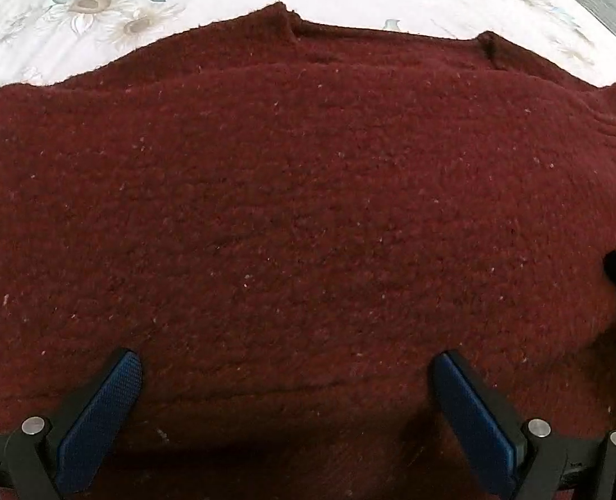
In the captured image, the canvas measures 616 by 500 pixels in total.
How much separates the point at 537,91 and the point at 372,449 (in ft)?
0.757

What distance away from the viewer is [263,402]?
9.9cm

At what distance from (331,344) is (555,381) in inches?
3.99

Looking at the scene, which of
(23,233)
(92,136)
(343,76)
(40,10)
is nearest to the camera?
(23,233)

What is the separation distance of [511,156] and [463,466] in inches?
5.78

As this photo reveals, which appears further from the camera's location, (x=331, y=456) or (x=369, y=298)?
(x=369, y=298)

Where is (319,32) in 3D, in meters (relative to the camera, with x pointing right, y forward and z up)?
(0.009, 0.181, 0.132)

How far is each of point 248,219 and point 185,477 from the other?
9.3cm

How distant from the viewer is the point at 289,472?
9.1cm

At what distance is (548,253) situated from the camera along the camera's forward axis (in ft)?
0.443

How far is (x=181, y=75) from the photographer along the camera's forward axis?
15.1 centimetres

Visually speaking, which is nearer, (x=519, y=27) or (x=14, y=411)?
(x=14, y=411)

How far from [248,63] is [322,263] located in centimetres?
11.3

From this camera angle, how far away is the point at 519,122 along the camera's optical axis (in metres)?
0.165

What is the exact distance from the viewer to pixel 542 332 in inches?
4.68

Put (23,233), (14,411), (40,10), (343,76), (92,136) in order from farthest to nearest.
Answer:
(40,10) > (343,76) > (92,136) > (23,233) > (14,411)

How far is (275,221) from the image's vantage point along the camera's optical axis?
0.126 meters

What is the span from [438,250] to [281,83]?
0.348 feet

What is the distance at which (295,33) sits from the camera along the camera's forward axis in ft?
0.573

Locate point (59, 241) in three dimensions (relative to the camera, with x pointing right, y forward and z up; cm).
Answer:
(-9.9, 11.2, 0.4)

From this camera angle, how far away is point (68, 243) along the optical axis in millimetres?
113

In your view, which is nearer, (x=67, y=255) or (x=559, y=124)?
(x=67, y=255)

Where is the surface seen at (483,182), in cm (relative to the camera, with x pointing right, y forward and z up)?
(8.3, 14.5, 3.2)
